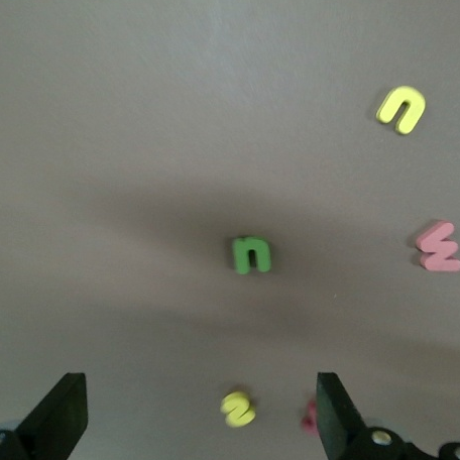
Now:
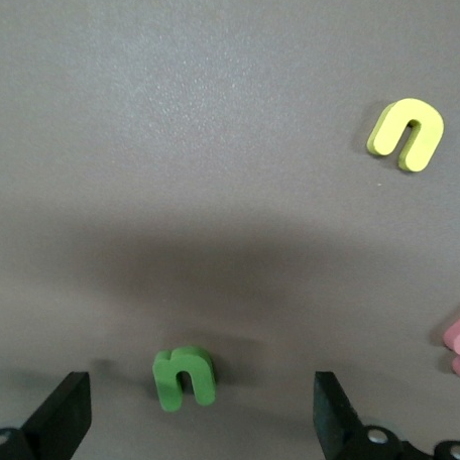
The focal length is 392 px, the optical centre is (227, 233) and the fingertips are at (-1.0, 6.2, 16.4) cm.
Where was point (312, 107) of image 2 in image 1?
[343, 89]
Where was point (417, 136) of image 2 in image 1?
[407, 111]
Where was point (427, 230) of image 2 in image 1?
[410, 172]
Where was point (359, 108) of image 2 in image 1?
[373, 91]
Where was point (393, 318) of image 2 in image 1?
[384, 227]
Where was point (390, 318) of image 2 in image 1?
[382, 227]
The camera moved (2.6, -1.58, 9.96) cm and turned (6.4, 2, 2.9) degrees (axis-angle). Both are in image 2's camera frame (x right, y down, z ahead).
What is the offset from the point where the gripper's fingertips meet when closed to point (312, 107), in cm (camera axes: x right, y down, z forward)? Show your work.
In image 1: (343, 89)
Lens distortion: small
With the camera's turn undone = (343, 89) rotated by (-6.4, -2, -2.9) degrees = (319, 133)
Parallax in y = 133 - 107 = 26 px
Pixels from centre = 133 - 233 = -100 px
Depth = (focal length * move down - pixels from centre * move ahead) / parallax = (392 * (-1.58) - (-100) * 9.96) / 26 = (-619.36 - (-996)) / 26 = 376.64 / 26 = 14.5 cm
Right of the camera = (x - centre x) * depth / focal length = (312 - 227) * 14.5 / 392 = 3.1 cm
Down from the camera = (y - centre y) * depth / focal length = (107 - 233) * 14.5 / 392 = -4.7 cm
Offset = (right, down, depth) - fingertips = (3.1, -4.7, 14.5) - (-1.0, 6.2, 16.4) = (4.1, -10.9, -1.9) cm
Between the fingers? no
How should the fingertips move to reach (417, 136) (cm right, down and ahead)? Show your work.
In image 1: (407, 111)
Lens distortion: small
With the camera's turn undone = (407, 111) rotated by (-6.4, -2, -2.9) degrees = (381, 151)
Parallax in x = 381 - 417 = -36 px
Pixels from centre = 381 - 227 = 154 px
Depth = (focal length * move right - pixels from centre * move ahead) / parallax = (392 * 2.6 - 154 * 9.96) / (-36) = (1019.2 - 1533.84) / (-36) = -514.64 / (-36) = 14.3 cm
Right of the camera = (x - centre x) * depth / focal length = (417 - 227) * 14.3 / 392 = 6.9 cm
Down from the camera = (y - centre y) * depth / focal length = (136 - 233) * 14.3 / 392 = -3.5 cm
Offset = (right, down, depth) - fingertips = (6.9, -3.5, 14.3) - (-1.0, 6.2, 16.4) = (7.9, -9.7, -2.1) cm
Between the fingers? no
